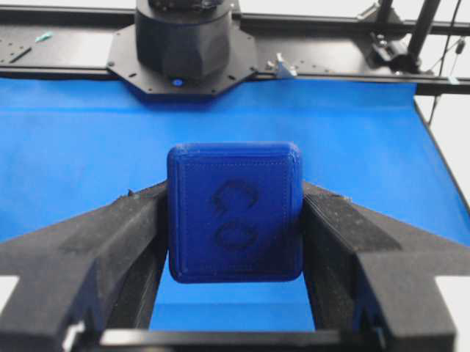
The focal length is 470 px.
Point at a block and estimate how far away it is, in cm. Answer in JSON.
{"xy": [235, 211], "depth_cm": 13.5}
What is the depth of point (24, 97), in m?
0.581
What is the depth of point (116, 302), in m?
0.126
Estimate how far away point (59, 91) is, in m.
0.589
